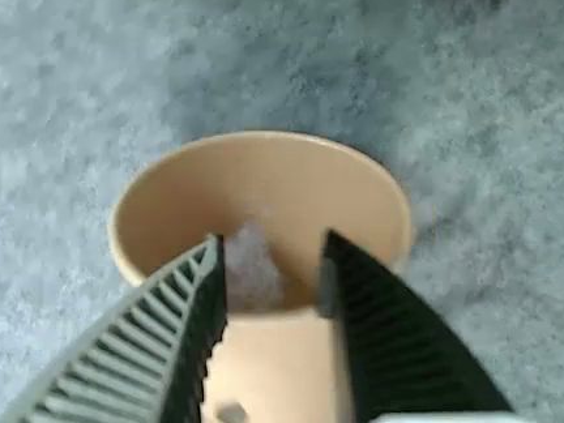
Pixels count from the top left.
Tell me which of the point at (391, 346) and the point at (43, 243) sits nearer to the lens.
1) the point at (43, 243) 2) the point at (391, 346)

2

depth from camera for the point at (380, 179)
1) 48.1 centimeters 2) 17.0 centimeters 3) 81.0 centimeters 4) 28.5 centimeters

2

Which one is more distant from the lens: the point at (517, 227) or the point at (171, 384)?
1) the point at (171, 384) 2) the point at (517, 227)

2

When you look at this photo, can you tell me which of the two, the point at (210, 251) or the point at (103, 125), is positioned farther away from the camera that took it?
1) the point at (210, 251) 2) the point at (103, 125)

2

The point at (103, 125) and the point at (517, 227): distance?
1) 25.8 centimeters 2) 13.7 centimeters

2

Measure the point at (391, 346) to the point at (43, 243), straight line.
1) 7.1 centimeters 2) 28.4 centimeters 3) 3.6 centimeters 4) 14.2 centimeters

4

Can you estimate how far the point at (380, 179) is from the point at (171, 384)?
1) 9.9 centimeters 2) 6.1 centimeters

1

